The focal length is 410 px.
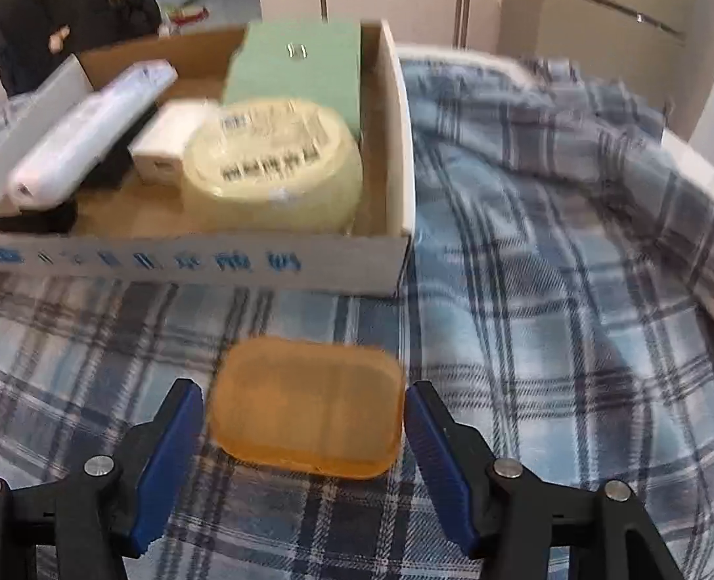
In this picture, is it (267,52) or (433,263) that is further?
(267,52)

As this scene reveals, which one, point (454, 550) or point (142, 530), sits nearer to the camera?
point (142, 530)

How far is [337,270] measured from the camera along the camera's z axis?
144 mm

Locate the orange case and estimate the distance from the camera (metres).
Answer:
(307,408), 0.110 metres

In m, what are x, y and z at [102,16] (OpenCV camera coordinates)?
(-0.784, -0.894, 0.883)

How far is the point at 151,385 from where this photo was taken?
0.443ft

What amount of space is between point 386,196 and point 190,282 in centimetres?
9.4

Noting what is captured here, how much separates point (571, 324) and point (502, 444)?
5.5cm

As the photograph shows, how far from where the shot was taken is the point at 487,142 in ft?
0.710

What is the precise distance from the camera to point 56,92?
0.203m

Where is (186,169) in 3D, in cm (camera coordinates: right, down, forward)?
(-6.0, -4.4, 13.1)

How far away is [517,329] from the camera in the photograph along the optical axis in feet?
0.505

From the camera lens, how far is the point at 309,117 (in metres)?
0.148

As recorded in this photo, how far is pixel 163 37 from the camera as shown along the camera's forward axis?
0.716ft

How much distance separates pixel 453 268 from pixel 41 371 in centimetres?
18.5

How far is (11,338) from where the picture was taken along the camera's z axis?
0.139 m

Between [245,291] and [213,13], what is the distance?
10.789ft

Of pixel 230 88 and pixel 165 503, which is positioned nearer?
pixel 165 503
